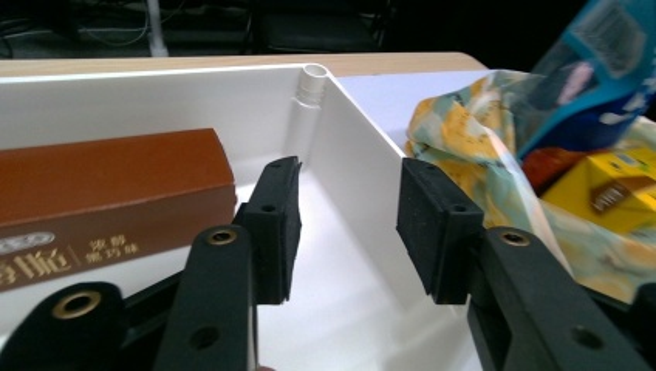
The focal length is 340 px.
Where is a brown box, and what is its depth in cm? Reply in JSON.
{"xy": [110, 201], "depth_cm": 16.0}
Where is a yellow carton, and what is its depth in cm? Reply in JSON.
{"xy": [604, 190], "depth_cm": 18.0}
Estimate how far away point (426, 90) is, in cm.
43.6
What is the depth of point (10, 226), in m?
0.14
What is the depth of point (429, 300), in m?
0.18
